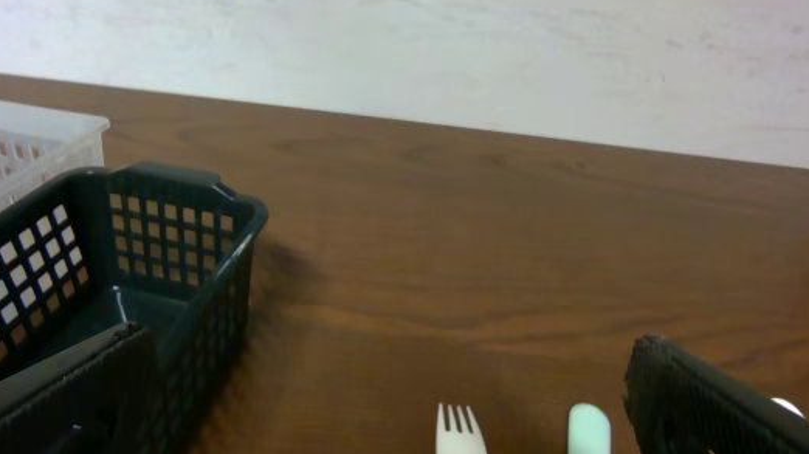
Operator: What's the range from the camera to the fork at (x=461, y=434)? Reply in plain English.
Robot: The camera sees the fork at (x=461, y=434) at a depth of 26.6 centimeters.
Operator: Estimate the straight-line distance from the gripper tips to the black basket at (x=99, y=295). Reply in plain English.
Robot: The black basket at (x=99, y=295) is located 30.2 centimeters from the end effector's fingertips.
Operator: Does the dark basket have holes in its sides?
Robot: Yes, the dark basket has a grid of holes in its sides.
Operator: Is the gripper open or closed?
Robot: It is open.
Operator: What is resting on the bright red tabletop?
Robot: The tabletop is brown, not bright red; a fork and baskets are on it.
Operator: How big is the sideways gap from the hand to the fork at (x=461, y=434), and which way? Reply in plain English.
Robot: The left-right offset of the fork at (x=461, y=434) with respect to the end effector is 3.8 centimeters to the right.
